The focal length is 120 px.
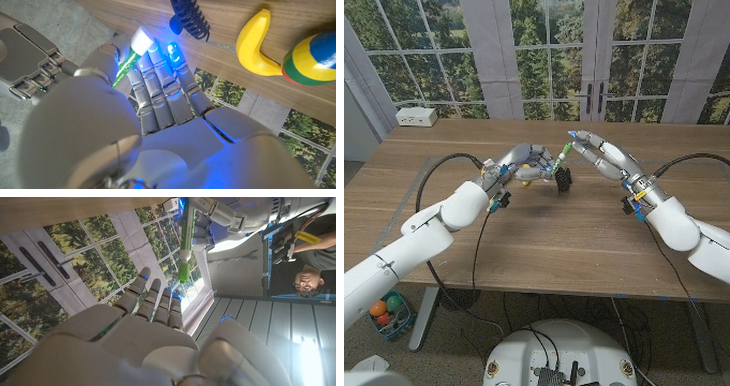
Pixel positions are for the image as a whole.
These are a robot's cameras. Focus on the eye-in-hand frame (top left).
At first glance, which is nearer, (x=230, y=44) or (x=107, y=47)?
(x=107, y=47)

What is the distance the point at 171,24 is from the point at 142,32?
0.145 meters

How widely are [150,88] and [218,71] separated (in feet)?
1.368

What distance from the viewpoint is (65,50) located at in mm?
715

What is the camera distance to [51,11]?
0.615 metres

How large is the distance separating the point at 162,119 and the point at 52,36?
0.885 m

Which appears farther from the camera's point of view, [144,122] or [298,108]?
[298,108]

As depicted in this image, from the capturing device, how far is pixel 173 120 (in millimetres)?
114

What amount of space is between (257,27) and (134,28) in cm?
51.5

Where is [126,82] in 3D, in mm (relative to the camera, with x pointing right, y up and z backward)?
(-263, 90, -792)

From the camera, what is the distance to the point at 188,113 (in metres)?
0.107

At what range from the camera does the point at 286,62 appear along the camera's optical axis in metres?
0.162

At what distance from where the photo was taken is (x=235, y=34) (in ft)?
0.758

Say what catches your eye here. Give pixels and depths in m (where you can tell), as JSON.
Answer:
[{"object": "yellow toy banana", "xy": [254, 42], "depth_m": 0.180}, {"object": "striped maraca", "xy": [309, 57]}]

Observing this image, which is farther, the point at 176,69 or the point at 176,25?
the point at 176,25

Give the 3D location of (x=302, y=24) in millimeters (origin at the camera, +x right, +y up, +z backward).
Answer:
(175, 86, -150)

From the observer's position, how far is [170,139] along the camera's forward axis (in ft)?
0.245

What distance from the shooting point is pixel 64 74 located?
0.192 meters
